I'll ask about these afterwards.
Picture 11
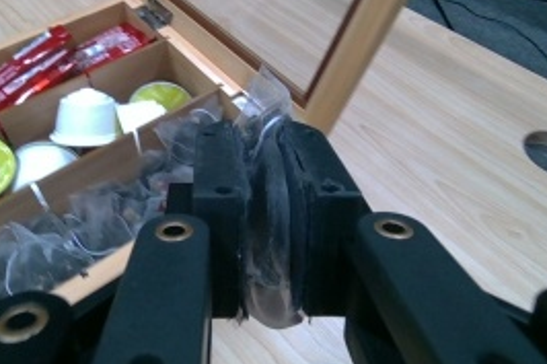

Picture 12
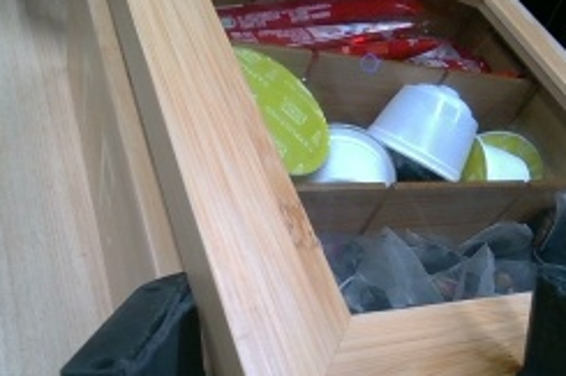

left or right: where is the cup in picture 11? left
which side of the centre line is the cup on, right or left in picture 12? right
